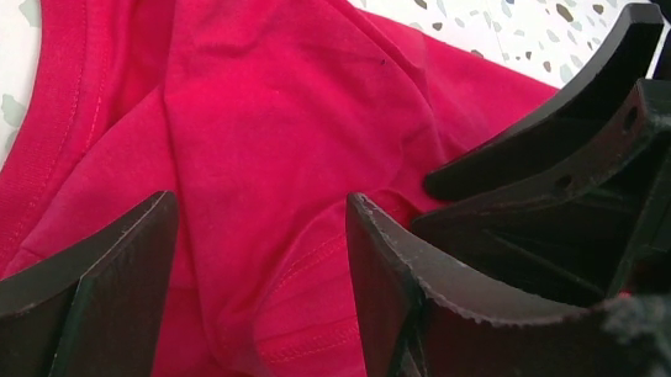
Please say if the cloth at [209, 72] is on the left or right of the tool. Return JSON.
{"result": "left"}
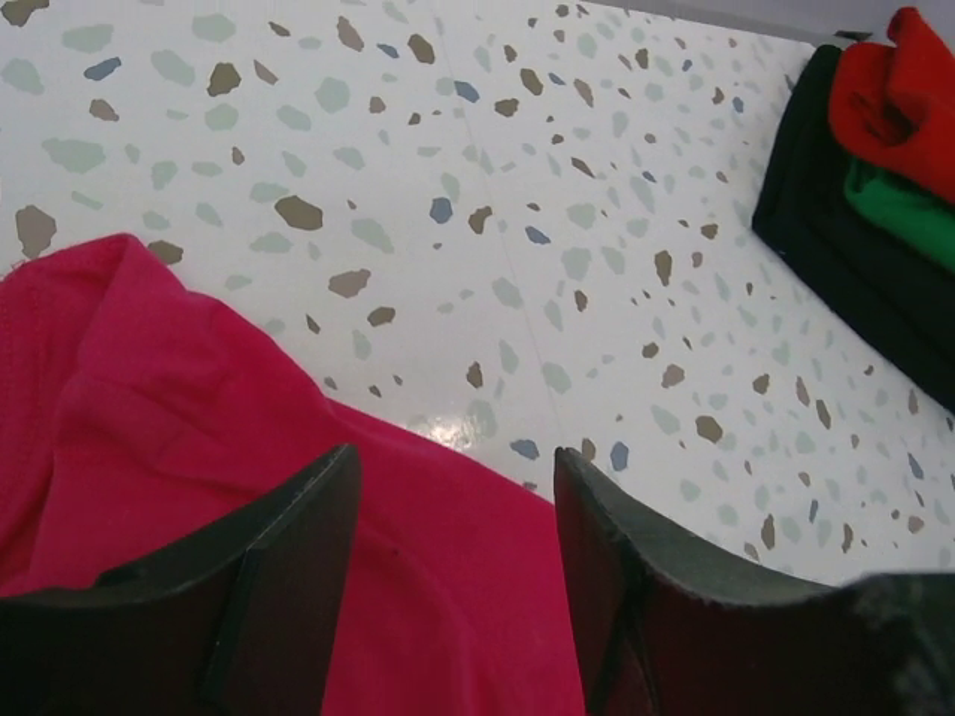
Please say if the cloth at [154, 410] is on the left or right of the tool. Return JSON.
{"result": "left"}
